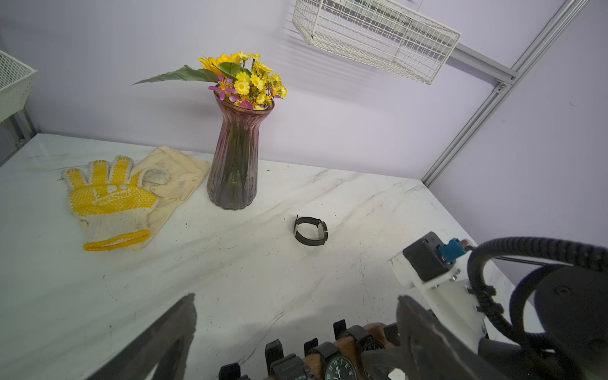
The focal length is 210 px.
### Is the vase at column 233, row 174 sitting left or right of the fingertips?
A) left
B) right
A) left

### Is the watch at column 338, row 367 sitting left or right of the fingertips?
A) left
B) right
B) right

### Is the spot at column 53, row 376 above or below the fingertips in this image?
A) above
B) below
B) below

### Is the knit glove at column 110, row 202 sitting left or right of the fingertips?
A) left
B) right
A) left

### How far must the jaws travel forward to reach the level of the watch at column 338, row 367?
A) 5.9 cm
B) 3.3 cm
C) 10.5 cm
A) 5.9 cm

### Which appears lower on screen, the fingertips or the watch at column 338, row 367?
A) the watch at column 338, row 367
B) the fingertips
A) the watch at column 338, row 367

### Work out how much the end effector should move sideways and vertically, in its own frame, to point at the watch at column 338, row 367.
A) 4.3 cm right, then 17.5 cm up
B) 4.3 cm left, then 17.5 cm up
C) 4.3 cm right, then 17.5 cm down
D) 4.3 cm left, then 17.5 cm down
C) 4.3 cm right, then 17.5 cm down

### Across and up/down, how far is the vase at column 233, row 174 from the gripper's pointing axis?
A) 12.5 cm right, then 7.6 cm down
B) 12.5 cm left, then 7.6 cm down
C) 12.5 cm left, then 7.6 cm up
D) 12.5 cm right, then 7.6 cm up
B) 12.5 cm left, then 7.6 cm down

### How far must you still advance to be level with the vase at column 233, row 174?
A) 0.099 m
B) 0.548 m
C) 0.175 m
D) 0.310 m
D) 0.310 m

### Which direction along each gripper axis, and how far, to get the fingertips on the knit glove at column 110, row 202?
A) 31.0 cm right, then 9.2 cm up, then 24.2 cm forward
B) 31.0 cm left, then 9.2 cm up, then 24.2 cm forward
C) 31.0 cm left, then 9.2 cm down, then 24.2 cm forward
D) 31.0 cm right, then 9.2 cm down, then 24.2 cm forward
C) 31.0 cm left, then 9.2 cm down, then 24.2 cm forward

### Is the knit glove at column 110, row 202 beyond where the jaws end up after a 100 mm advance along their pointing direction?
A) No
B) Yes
B) Yes

